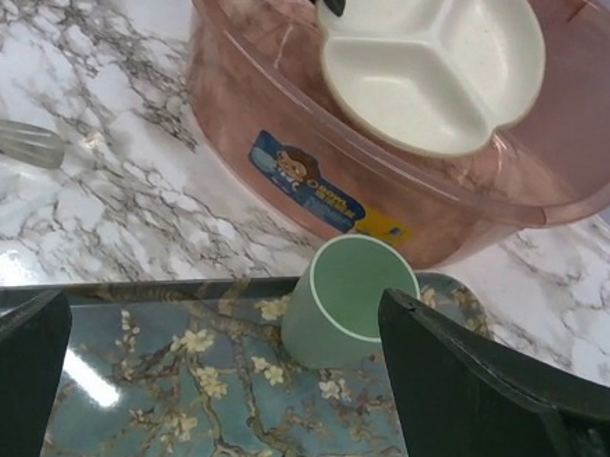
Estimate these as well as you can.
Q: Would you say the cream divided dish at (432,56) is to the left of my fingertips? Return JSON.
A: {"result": false}
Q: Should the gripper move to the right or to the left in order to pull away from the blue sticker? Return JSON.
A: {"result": "left"}
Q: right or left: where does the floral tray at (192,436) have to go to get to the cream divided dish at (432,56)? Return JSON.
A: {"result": "right"}
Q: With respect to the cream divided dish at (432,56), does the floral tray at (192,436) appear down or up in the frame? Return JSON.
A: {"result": "down"}
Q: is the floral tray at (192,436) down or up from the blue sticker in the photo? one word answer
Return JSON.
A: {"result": "down"}
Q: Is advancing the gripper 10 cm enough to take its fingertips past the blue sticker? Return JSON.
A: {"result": false}
